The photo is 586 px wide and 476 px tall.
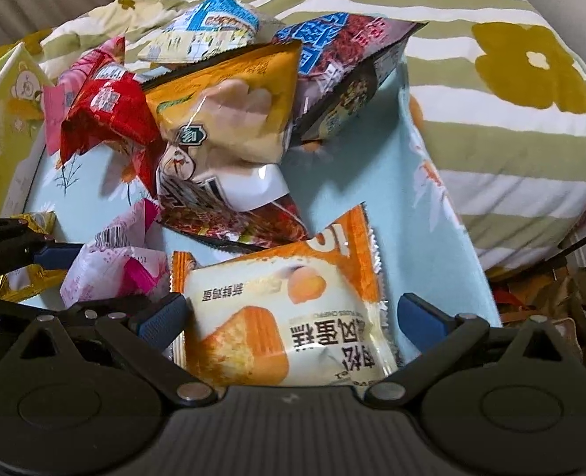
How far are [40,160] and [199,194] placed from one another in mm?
303

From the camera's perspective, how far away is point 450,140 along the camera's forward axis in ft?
1.327

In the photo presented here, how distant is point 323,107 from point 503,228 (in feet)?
1.415

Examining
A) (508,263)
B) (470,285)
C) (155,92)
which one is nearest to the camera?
(470,285)

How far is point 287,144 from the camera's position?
15.9 cm

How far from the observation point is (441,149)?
16.09 inches

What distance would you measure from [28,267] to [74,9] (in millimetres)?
1333

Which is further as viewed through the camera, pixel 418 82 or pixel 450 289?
pixel 418 82

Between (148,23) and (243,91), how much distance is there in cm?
90.4

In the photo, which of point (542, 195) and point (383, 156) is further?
point (542, 195)

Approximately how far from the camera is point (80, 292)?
0.161 metres

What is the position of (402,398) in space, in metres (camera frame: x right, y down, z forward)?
(0.021, 0.032, 0.056)

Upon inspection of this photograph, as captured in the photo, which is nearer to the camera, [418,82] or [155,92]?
[155,92]

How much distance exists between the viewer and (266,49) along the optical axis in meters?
0.141

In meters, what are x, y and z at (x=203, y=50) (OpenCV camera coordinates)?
(-0.065, -0.136, 0.205)

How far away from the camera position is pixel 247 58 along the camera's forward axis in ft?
0.477

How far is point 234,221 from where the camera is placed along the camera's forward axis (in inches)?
7.09

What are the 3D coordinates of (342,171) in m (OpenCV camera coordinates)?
(0.032, -0.042, 0.205)

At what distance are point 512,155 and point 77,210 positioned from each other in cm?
53.7

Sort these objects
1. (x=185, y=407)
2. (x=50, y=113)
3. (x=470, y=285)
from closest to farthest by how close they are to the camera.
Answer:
(x=185, y=407)
(x=470, y=285)
(x=50, y=113)

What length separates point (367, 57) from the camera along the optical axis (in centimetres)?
15.7

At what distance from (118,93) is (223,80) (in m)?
0.110

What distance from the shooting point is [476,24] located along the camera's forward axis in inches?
17.68
